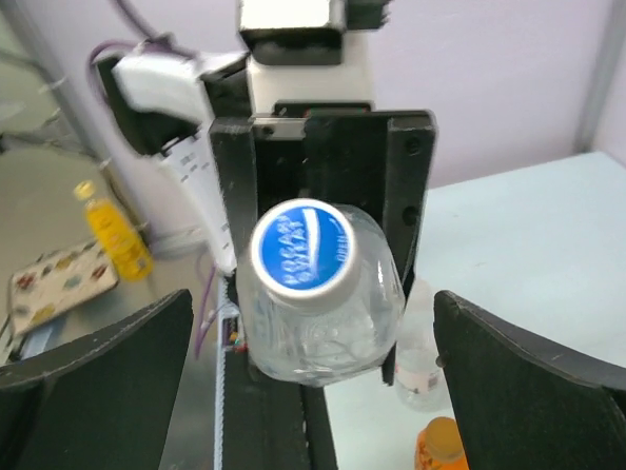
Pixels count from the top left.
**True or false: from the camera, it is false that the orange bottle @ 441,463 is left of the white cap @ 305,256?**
True

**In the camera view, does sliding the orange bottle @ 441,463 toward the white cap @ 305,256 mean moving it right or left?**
Left

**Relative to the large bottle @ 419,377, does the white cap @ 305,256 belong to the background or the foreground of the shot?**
The foreground

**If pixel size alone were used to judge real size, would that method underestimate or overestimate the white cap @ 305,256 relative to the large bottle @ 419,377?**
Overestimate

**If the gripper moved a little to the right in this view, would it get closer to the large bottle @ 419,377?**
Yes

